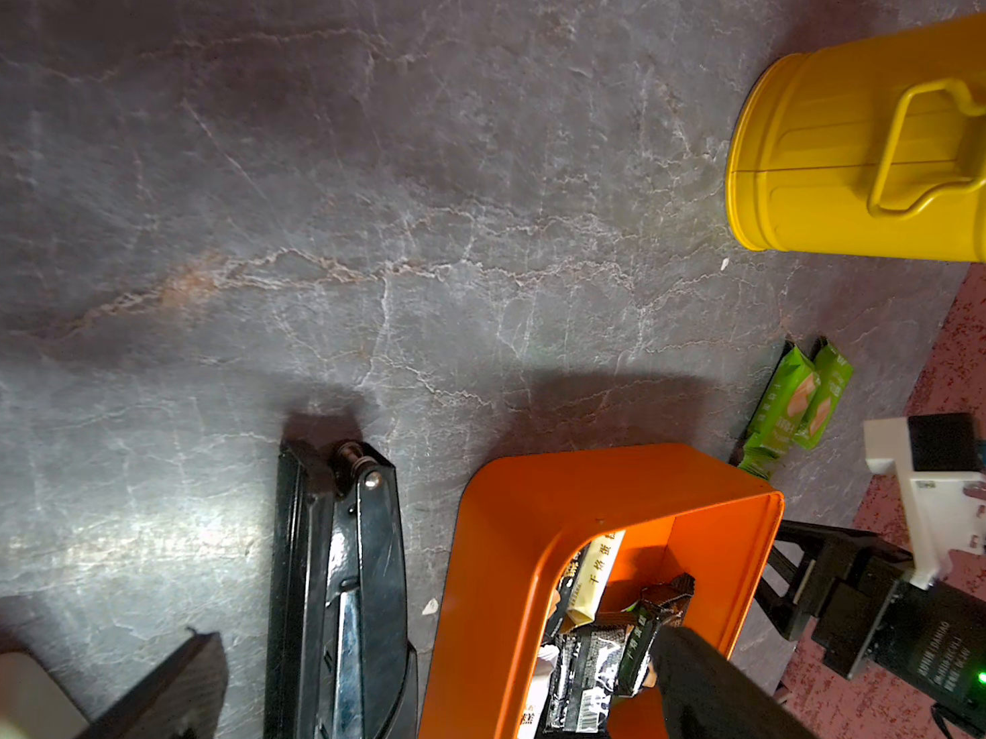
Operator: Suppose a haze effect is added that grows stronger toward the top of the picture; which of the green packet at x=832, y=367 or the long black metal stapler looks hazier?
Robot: the green packet
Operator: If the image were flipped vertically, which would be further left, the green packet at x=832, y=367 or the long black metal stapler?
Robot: the long black metal stapler
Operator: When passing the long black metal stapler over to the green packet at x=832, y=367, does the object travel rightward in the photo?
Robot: yes
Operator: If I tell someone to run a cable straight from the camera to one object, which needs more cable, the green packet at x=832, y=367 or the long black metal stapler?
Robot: the green packet
